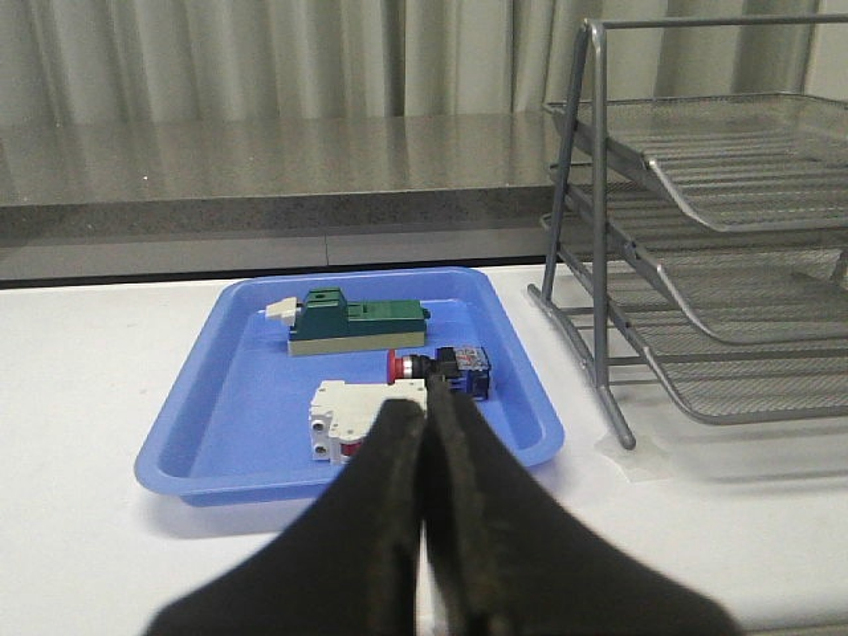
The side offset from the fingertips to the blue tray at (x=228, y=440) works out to 13.0 centimeters to the left.
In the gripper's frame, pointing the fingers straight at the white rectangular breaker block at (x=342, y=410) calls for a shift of 4.8 centimeters to the left and 14.5 centimeters down.
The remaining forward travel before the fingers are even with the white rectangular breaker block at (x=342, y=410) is 26.7 centimeters.
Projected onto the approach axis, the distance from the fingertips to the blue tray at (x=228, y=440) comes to 28.9 centimeters.
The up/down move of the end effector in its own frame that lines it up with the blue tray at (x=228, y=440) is 18.1 centimeters down.
